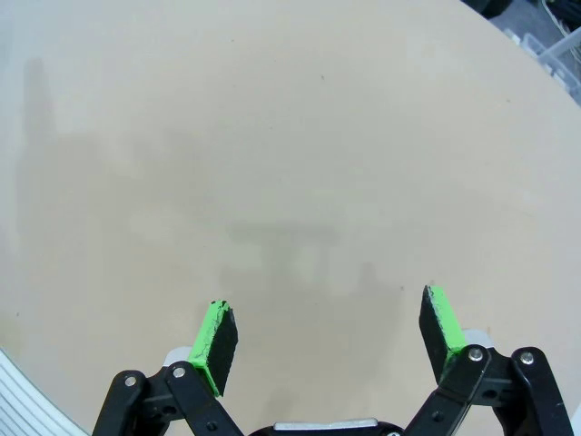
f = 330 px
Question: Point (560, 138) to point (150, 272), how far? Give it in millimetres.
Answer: It comes to 471 millimetres.

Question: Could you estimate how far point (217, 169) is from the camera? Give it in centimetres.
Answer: Estimated at 25.7 centimetres.

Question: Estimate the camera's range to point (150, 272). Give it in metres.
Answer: I'd say 0.239 metres.

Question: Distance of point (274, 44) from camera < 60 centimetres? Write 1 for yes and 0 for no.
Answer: 1

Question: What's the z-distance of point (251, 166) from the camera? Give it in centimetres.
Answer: The camera is 26.0 centimetres from point (251, 166).

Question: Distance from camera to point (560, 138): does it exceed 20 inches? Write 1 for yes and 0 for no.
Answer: 0

